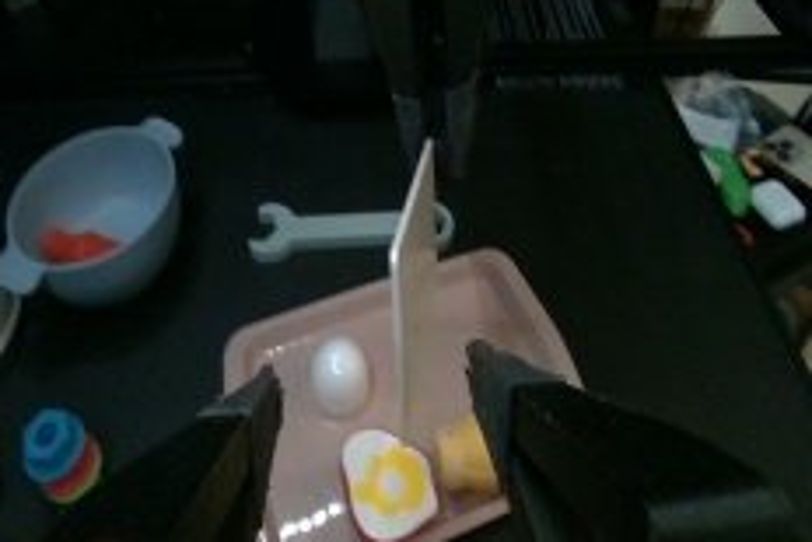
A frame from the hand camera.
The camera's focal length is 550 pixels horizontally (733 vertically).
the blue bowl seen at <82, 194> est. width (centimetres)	12
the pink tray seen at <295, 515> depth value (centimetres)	33
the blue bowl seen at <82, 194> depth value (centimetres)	44
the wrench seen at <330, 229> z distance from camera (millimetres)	452
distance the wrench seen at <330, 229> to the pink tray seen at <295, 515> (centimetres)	18
